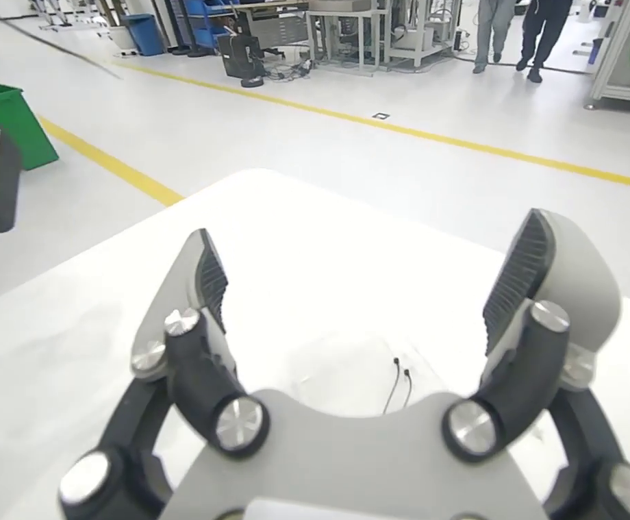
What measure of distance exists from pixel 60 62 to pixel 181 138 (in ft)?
11.03

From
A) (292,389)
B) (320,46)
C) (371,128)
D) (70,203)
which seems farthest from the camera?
(320,46)

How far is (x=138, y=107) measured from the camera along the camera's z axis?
113.31 inches

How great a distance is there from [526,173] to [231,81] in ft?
10.37

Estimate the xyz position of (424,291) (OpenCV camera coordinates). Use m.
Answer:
(0.125, 0.033, 0.338)

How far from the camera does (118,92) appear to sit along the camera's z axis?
3.23 metres

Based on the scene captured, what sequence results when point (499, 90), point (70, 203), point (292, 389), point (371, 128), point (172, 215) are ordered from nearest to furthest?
point (292, 389)
point (172, 215)
point (70, 203)
point (371, 128)
point (499, 90)

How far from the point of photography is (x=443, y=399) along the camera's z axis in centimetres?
6.3

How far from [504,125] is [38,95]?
4381 millimetres

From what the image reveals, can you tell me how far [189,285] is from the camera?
3.85 inches

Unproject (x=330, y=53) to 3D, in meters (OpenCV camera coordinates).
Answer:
(0.201, -2.752, 3.659)

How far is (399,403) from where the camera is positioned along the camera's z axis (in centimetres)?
26.6

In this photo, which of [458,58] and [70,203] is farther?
[458,58]

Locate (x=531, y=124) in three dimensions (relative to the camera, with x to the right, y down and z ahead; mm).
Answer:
(1635, -1015, 1946)

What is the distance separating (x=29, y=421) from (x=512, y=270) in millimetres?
374

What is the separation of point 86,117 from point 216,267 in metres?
3.49

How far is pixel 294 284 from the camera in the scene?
36.9 centimetres

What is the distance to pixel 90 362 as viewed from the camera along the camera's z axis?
333mm

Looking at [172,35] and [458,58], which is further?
[172,35]

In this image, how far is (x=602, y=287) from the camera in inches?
2.71

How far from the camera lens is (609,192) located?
133.9cm

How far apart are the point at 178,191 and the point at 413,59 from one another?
3323 mm

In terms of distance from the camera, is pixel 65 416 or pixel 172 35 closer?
pixel 65 416
